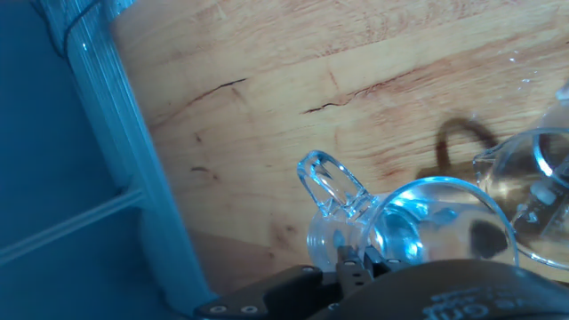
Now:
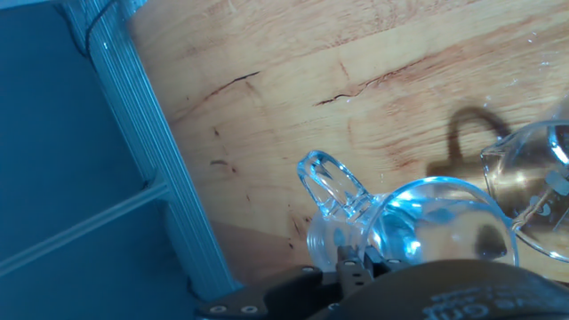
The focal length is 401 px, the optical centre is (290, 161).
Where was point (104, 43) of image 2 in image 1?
[83, 44]
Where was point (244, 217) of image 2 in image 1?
[224, 225]
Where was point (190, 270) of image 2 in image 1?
[163, 280]
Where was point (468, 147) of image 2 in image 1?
[453, 157]
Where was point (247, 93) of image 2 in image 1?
[233, 100]
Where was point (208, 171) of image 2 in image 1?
[187, 177]
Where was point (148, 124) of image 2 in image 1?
[126, 129]
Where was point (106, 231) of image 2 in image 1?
[75, 238]
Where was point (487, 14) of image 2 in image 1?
[476, 30]
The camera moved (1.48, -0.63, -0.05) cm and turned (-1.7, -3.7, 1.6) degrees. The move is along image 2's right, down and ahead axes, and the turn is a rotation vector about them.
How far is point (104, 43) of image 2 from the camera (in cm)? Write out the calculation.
In image 1: (83, 44)
Lens distortion: small
Corrected for the turn = (83, 44) rotated by (1.7, 3.7, -1.6) degrees = (110, 40)
Parallax in x = 110 − 104 = 6 px, too small to triangulate
Depth by eye ≈ 92.1 cm
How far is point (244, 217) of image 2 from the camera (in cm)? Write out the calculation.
In image 1: (224, 225)
Lens distortion: small
Corrected for the turn = (224, 225) rotated by (1.7, 3.7, -1.6) degrees = (252, 214)
Parallax in x = 252 − 244 = 8 px, too small to triangulate
Depth by eye ≈ 76.4 cm
